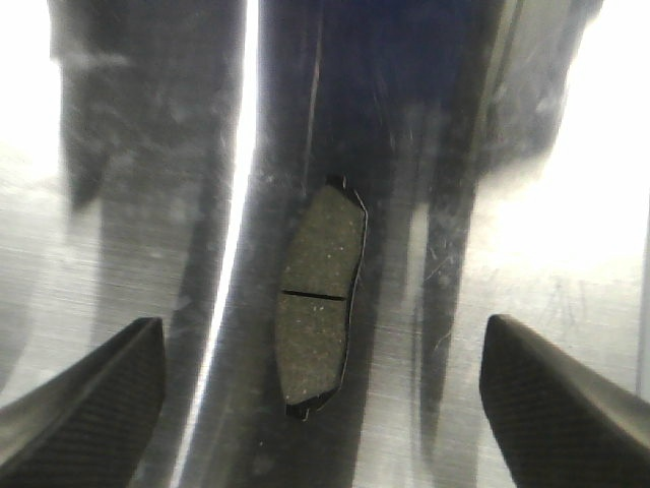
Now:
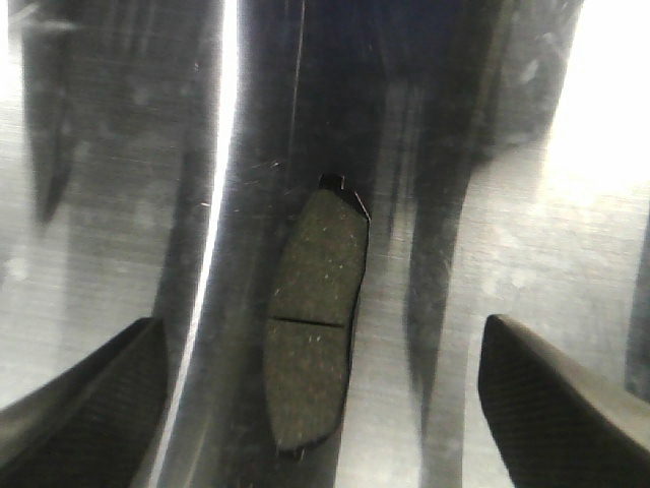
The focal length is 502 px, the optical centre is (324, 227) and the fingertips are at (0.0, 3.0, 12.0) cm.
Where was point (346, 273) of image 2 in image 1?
[346, 254]
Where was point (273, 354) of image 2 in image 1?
[283, 321]
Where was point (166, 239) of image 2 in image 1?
[194, 229]
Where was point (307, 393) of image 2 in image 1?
[311, 355]
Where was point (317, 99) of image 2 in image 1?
[324, 117]
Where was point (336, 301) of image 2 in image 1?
[337, 277]
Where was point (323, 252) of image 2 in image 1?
[326, 236]
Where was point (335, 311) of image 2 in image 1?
[336, 285]
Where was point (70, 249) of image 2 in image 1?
[112, 238]
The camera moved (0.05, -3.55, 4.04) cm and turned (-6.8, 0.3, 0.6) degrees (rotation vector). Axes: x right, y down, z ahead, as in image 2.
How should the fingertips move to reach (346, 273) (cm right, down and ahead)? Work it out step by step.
In image 1: (346, 254)
Lens distortion: small
Without the rotation = (346, 254) rotated by (6.8, -0.3, -0.6) degrees = (343, 194)
Disparity in y = 194 − 273 = -79 px
Pixels from centre = 194 − 227 = -33 px
Depth = (focal length × move down − pixels from centre × move ahead) ÷ disparity = (502 × (-3.55) − (-33) × 4.04) ÷ (-79) = (-1782.1 − (-133.32)) ÷ (-79) = -1648.78 ÷ (-79) = 20.9 cm
Right of the camera = (x − centre x) × depth ÷ focal length = (346 − 324) × 20.9 ÷ 502 = 0.9 cm
Down from the camera = (y − centre y) × depth ÷ focal length = (273 − 227) × 20.9 ÷ 502 = 1.9 cm
From the fingertips = (right, down, depth) − fingertips = (0.9, 1.9, 20.9) − (0.0, 3.0, 12.0) = (0.9, -1.1, 8.9) cm
Would closing now pinch that exact spot? no
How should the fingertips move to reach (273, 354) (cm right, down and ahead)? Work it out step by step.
In image 1: (283, 321)
Lens distortion: small
Without the rotation = (283, 321) rotated by (6.8, -0.3, -0.6) degrees = (282, 261)
Disparity in y = 261 − 354 = -93 px
Pixels from centre = 261 − 227 = 34 px
Depth = (focal length × move down − pixels from centre × move ahead) ÷ disparity = (502 × (-3.55) − 34 × 4.04) ÷ (-93) = (-1782.1 − 137.36) ÷ (-93) = -1919.46 ÷ (-93) = 20.6 cm
Right of the camera = (x − centre x) × depth ÷ focal length = (273 − 324) × 20.6 ÷ 502 = -2.1 cm
Down from the camera = (y − centre y) × depth ÷ focal length = (354 − 227) × 20.6 ÷ 502 = 5.2 cm
From the fingertips = (right, down, depth) − fingertips = (-2.1, 5.2, 20.6) − (0.0, 3.0, 12.0) = (-2.1, 2.2, 8.6) cm
Would closing now pinch that exact spot? no
